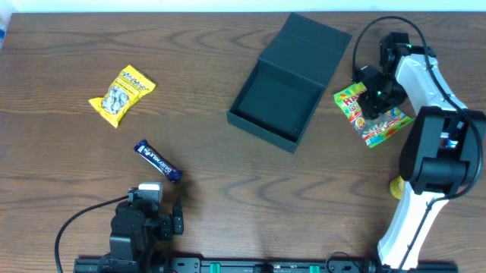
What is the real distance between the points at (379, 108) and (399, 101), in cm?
5.1
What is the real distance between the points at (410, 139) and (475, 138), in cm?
8.7
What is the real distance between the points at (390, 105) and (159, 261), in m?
0.633
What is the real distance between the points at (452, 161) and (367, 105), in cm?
33.1
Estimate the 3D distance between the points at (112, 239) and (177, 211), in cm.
17.8
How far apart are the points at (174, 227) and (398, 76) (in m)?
0.548
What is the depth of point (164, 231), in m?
0.715
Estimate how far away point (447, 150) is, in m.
0.546
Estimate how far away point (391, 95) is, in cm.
78.8
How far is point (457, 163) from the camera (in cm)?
52.9
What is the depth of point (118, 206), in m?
0.715
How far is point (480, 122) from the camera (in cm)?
50.6
